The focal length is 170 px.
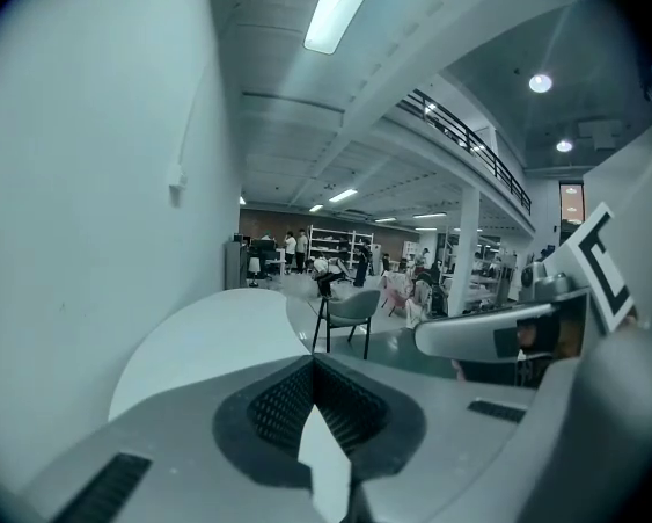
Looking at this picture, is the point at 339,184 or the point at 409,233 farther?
the point at 409,233

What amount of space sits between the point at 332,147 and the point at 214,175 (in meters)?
1.89

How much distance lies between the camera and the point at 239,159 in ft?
6.10

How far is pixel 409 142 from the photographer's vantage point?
6.347 feet

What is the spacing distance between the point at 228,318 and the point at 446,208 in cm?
591.5

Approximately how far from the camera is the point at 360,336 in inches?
83.41

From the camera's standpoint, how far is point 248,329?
24.13 inches

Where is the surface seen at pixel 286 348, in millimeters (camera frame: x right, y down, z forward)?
(-130, 294, 542)

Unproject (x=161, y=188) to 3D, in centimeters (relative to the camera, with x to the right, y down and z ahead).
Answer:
(-61.5, -28.9, 48.0)

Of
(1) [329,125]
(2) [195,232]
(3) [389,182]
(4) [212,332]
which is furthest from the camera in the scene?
(3) [389,182]

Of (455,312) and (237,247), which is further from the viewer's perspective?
(455,312)

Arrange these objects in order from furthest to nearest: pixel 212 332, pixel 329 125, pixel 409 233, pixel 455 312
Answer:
pixel 409 233 → pixel 455 312 → pixel 329 125 → pixel 212 332

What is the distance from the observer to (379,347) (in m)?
1.95

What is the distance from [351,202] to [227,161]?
3.95 m

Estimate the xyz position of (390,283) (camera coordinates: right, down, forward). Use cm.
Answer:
(149.7, 49.8, 392.8)

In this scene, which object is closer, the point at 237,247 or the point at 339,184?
the point at 237,247

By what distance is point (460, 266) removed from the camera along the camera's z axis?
2.81 metres

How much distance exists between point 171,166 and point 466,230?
12.634 ft

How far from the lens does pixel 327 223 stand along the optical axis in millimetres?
5338

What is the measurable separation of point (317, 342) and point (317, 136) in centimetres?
274.8

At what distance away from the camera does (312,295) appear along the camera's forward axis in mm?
4196

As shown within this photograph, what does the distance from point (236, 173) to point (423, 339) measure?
7.758ft

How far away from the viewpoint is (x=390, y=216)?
5.11m
